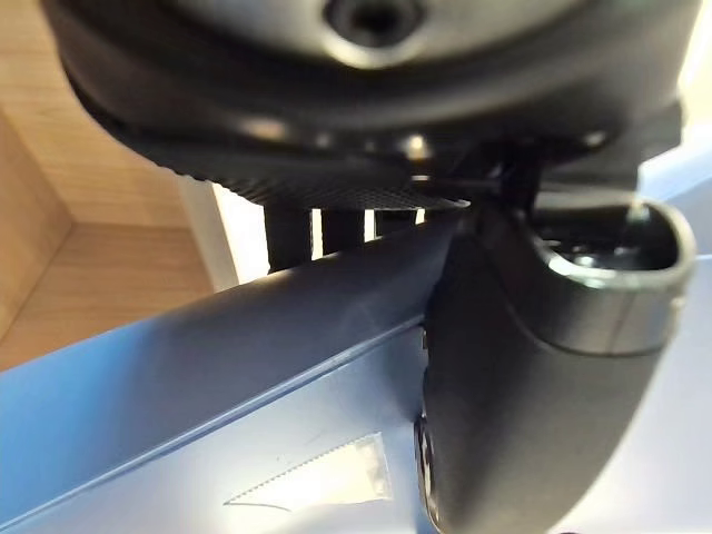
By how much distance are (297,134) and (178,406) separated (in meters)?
0.060

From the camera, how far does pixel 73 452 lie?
67mm

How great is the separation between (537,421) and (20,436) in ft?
0.345

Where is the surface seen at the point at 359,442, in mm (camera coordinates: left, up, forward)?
(3, -42, 87)

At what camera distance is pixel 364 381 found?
7.7 centimetres

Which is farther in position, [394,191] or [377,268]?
[377,268]

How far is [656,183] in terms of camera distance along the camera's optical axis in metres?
0.108

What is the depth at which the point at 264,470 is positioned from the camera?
3.20 inches

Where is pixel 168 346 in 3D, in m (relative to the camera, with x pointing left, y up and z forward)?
(0.046, -0.014, 0.076)

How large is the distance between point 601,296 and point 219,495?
0.091 meters

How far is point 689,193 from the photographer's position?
11.2 cm

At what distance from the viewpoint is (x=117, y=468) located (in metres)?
0.066

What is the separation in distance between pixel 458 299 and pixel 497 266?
0.011 metres

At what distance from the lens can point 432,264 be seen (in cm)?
8.4

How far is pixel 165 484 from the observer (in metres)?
0.071

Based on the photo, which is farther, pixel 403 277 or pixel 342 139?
pixel 403 277

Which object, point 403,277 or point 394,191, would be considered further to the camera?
point 403,277

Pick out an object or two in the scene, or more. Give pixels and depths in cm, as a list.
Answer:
- folder (223, 368): 7.3 cm
